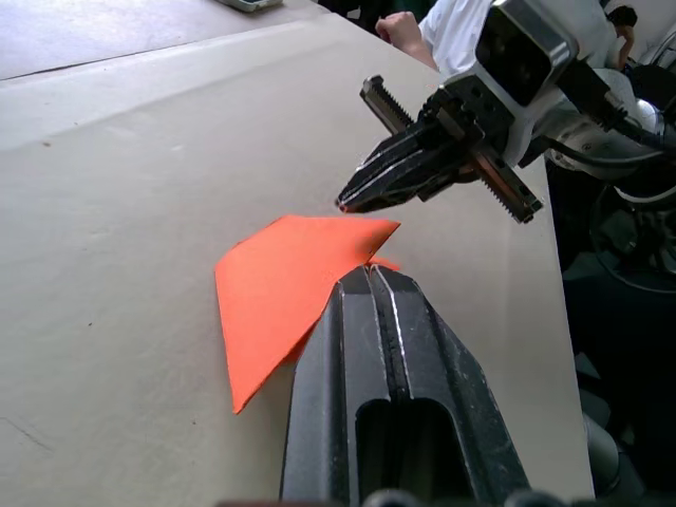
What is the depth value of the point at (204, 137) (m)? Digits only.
0.30
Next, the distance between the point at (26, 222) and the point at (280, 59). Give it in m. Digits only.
0.34
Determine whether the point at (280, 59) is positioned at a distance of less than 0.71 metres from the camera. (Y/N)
Y.
